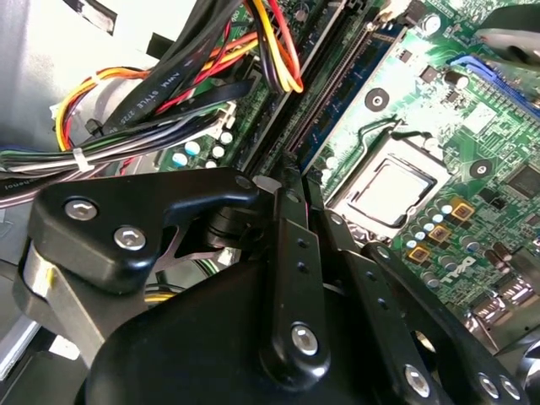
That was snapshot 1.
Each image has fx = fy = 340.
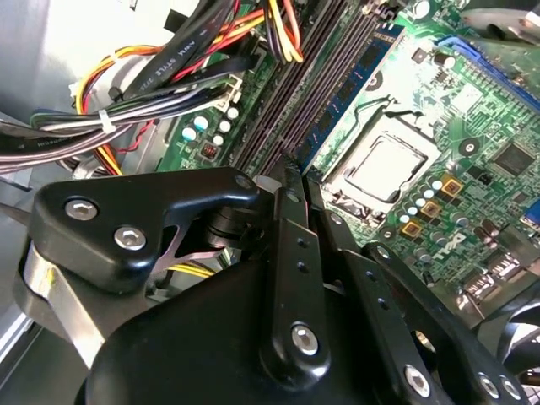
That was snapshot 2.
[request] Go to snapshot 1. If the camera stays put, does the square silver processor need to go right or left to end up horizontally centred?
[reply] left
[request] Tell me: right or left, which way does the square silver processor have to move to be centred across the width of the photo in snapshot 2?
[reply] left
